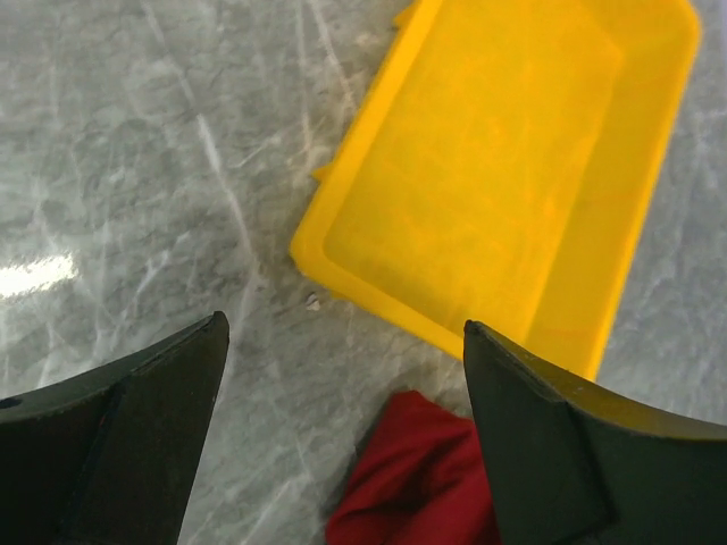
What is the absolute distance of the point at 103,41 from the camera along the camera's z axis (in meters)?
0.225

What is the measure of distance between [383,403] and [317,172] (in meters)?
0.163

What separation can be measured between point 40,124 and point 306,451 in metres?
0.231

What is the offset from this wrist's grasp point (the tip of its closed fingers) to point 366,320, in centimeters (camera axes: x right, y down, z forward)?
(0.9, 1.3, 15.2)

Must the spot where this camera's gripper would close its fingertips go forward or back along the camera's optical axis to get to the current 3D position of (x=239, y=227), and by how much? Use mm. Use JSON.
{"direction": "forward", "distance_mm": 110}

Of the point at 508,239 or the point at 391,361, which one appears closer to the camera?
the point at 391,361

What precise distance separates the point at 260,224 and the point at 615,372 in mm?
381

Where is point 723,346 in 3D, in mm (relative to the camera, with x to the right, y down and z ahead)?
(455, 90, 553)

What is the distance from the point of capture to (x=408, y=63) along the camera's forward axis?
240 millimetres

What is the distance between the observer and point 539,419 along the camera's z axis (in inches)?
3.40

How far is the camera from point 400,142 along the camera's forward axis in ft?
1.019

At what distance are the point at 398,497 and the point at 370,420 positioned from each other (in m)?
0.051

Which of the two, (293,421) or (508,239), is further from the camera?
(508,239)

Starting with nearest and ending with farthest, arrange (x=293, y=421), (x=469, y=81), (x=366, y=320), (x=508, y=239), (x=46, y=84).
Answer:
1. (x=46, y=84)
2. (x=293, y=421)
3. (x=366, y=320)
4. (x=469, y=81)
5. (x=508, y=239)

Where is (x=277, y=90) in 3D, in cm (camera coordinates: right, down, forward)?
(-5.1, -11.3, 26.9)

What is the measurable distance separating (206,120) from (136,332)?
12.2 centimetres

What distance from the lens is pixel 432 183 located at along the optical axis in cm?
32.5

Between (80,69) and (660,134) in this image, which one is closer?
(80,69)

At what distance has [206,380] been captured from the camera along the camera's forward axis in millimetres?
130

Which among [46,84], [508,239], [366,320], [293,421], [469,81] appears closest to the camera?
[46,84]

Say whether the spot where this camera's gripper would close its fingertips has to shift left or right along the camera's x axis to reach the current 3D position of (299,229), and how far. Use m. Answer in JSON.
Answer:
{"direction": "left", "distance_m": 0.025}

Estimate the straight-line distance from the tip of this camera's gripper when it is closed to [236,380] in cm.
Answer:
13.6

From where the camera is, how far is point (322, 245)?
219 millimetres

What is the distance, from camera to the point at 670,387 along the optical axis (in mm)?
494

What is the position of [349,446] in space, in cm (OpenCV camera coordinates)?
(-0.8, 11.5, 29.6)

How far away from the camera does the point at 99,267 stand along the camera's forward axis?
225 mm

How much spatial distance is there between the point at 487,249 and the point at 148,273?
0.801 ft
